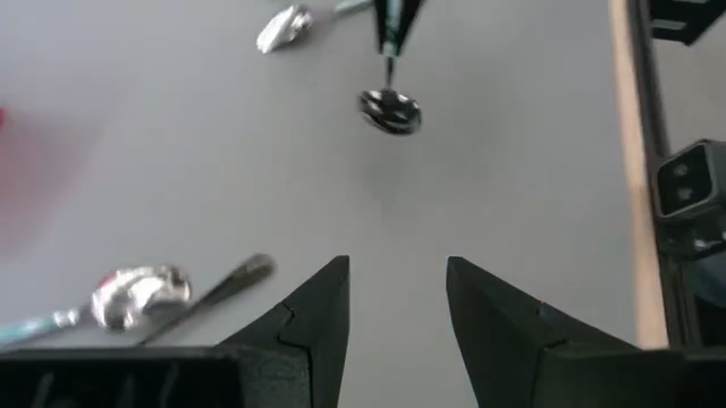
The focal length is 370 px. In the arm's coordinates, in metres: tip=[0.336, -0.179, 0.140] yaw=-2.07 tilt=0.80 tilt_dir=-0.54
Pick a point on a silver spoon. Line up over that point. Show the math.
Silver spoon: pixel (144, 292)
Where the gripper would land: (374, 332)
Gap right in the image: about -0.156 m
Gap up in the image: about 0.024 m
Image right, in the arm's axes = (cos(yaw), sin(yaw)) = (cos(-2.07), sin(-2.07)) = (-0.479, -0.878)
Image up, in the arm's axes = (-sin(yaw), cos(yaw)) = (0.878, -0.479)
Move = gap right * image right + gap up * image up = -0.156 * (-0.479, -0.878) + 0.024 * (0.878, -0.479) = (0.096, 0.125) m
New position = tip + move = (0.336, -0.179) + (0.096, 0.125) = (0.432, -0.054) m
Distance to move = sqrt(0.096^2 + 0.125^2) = 0.158 m
Lined up already (within 0.02 m)? 0.158 >= 0.02, so no
